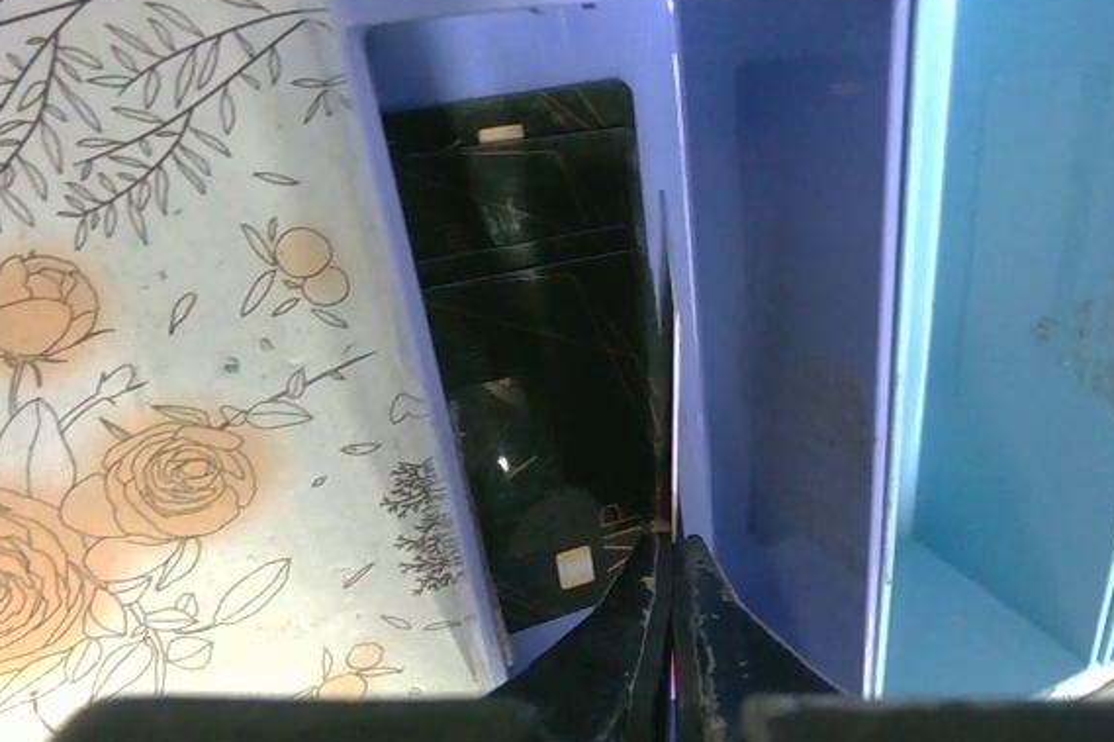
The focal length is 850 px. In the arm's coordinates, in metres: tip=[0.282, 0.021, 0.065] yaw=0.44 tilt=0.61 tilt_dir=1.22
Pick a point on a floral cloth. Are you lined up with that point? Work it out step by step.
Floral cloth: at (147, 508)
Spot straight below the gripper: (566, 432)
Error right in the image ≈ -0.085 m
Error up in the image ≈ -0.001 m
Image right, in the arm's axes = (cos(yaw), sin(yaw)) = (cos(0.44), sin(0.44)) = (0.905, 0.426)
Image up, in the arm's axes = (-sin(yaw), cos(yaw)) = (-0.426, 0.905)
Move = error right · image right + error up · image up = -0.085 · (0.905, 0.426) + (-0.001) · (-0.426, 0.905) = (-0.076, -0.037) m
New position = tip + move = (0.282, 0.021) + (-0.076, -0.037) = (0.206, -0.016) m
Distance to move = √((-0.076)² + (-0.037)²) = 0.085 m
Lined up (within 0.02 m)? 0.085 ≥ 0.02, so no
